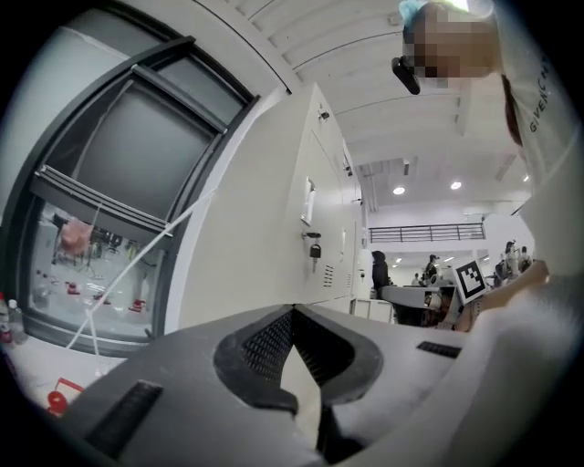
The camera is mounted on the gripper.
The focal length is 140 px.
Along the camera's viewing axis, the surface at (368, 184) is 541.7 cm out.
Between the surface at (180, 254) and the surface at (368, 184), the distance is 658.9 cm.
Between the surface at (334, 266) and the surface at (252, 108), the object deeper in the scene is the surface at (252, 108).
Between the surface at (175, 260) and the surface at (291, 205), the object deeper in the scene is the surface at (175, 260).
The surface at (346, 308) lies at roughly 57.6 cm from the camera.
